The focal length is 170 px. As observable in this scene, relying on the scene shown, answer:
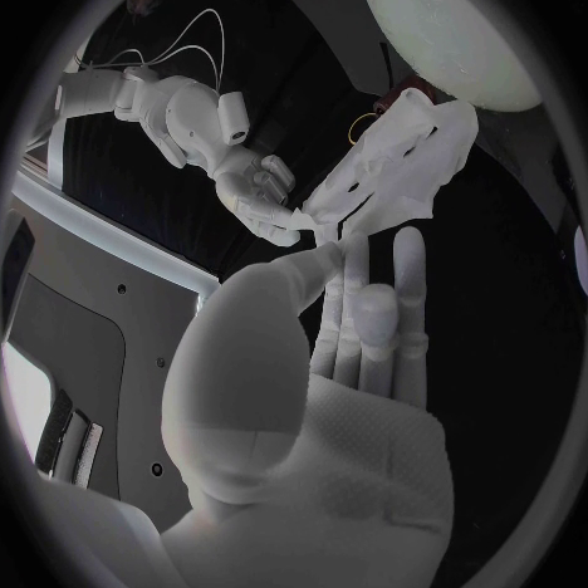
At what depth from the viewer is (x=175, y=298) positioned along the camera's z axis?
3.796 feet

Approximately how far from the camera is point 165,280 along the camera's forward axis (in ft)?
3.721

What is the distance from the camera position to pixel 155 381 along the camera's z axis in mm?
836

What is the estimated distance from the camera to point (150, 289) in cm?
101.2

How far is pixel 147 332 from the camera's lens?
2.968 feet
